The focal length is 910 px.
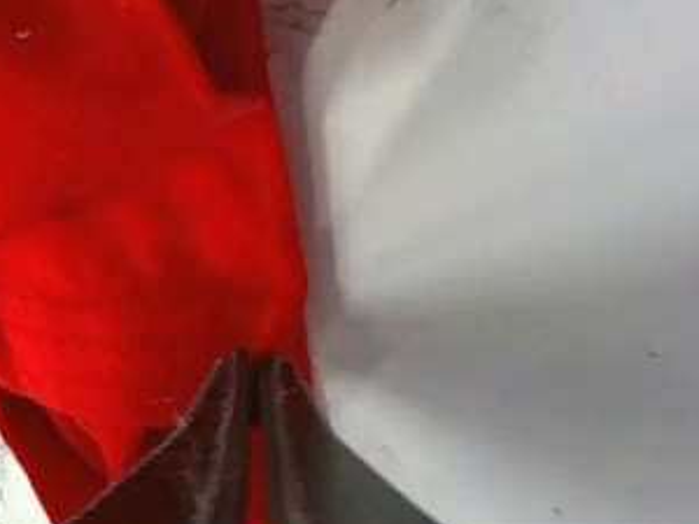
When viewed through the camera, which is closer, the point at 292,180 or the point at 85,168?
the point at 85,168

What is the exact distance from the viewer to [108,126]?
0.353 feet

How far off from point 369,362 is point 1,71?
0.261 ft

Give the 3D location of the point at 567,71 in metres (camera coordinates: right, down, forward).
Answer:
(0.025, -0.022, 0.110)

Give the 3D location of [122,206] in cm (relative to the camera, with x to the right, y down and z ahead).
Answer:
(-3.6, -0.9, 14.1)

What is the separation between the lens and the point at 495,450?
15.0 cm

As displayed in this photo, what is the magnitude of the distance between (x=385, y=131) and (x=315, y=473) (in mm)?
51

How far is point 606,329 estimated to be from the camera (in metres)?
0.13

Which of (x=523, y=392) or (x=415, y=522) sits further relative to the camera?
(x=523, y=392)

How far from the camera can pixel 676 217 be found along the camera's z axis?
0.11m

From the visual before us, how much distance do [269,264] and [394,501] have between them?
6.0cm

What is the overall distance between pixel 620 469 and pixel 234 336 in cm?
6.4

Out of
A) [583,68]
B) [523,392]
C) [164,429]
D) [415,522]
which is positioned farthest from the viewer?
[164,429]

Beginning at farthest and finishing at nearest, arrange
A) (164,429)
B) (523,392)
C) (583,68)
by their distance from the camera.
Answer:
(164,429) → (523,392) → (583,68)

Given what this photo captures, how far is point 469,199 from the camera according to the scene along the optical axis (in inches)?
4.98

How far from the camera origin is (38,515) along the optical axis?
266 millimetres

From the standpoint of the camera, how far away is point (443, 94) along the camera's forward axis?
0.393 ft

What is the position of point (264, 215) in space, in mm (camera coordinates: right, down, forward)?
(-13, -7, 138)

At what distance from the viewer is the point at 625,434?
0.14 meters

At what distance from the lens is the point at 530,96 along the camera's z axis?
0.11 metres

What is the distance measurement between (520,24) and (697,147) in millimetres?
25

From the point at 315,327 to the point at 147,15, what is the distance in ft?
0.24

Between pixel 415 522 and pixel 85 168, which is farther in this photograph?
pixel 85 168
